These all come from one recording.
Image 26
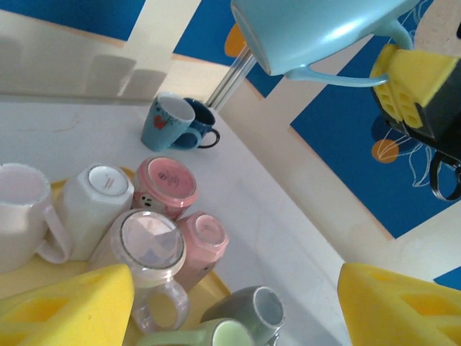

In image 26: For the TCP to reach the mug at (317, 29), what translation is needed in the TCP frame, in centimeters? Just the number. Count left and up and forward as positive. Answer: (-5.0, 7.6, 12.2)
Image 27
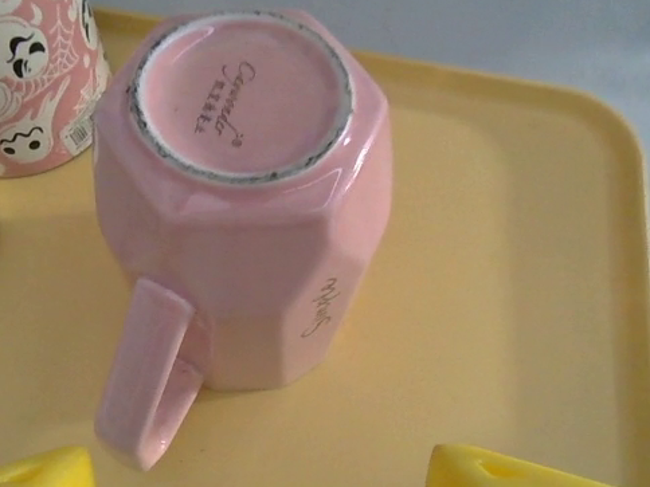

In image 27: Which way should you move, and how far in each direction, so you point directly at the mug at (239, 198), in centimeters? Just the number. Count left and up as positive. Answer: (0.4, 4.1)
